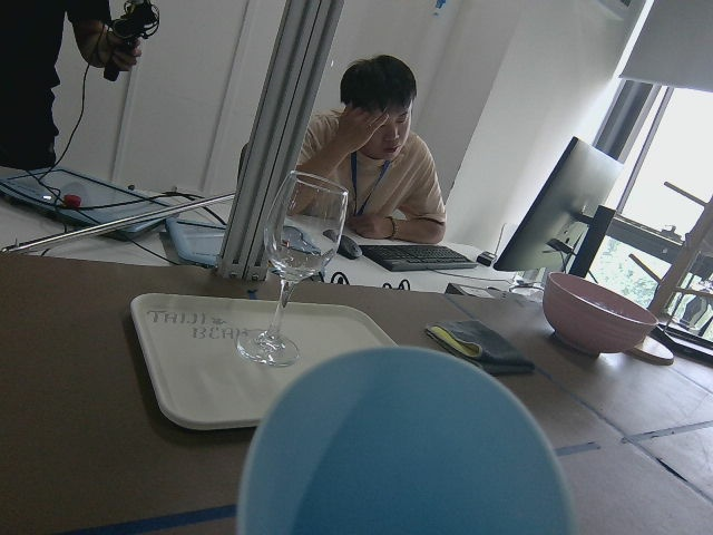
What distance is the surface at column 108, row 436 from the camera at?
1: 1.108 meters
2: 0.386 meters
3: 0.228 meters
4: 0.654 meters
Answer: 2
Estimate the distance from the camera to the surface at column 133, row 429.
1: 0.401 meters
2: 0.673 meters
3: 0.238 meters
4: 0.142 meters
Answer: 1
Are the camera and the surface at column 51, row 407 separated by more than 0.6 meters?
1: Yes
2: No
Answer: 2
Distance from the surface at column 597, row 357 to the surface at column 59, row 298?
1: 1.285 meters
2: 0.843 meters
Answer: 2
